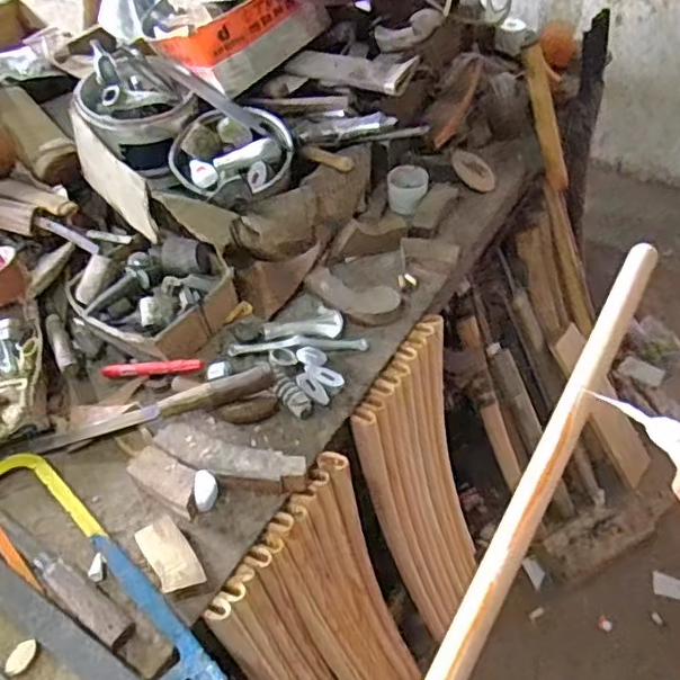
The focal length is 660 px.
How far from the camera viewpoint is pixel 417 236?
3.364 feet

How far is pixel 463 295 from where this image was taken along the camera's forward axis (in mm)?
1306

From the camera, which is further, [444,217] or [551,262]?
[551,262]

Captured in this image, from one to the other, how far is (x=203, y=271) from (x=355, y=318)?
0.224m

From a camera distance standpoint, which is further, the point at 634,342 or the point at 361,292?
the point at 634,342

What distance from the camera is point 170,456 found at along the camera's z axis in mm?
763

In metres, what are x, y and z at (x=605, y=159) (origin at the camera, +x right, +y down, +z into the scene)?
(0.912, -0.622, 2.258)

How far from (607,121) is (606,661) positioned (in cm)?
166.5

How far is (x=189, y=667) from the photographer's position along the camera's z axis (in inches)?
24.87

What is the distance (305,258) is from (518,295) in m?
0.588

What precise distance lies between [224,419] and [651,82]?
74.64 inches

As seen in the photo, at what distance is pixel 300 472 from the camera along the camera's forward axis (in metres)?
0.748

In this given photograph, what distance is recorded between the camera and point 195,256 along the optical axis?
0.930 m

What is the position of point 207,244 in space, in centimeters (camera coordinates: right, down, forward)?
(-18.5, -13.3, 91.9)

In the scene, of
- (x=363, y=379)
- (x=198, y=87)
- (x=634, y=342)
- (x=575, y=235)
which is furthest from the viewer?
(x=634, y=342)

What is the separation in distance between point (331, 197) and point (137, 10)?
0.606m

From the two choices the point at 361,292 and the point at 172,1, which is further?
the point at 172,1

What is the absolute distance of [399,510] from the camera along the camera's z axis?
104.4 cm

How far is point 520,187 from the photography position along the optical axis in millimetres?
1206

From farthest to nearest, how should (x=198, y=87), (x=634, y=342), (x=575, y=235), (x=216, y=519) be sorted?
(x=634, y=342)
(x=575, y=235)
(x=198, y=87)
(x=216, y=519)

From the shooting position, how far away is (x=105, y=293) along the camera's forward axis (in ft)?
2.982

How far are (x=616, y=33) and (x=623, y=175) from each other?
466 mm

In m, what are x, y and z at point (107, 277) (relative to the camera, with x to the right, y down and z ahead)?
(-0.327, -0.088, 0.922)
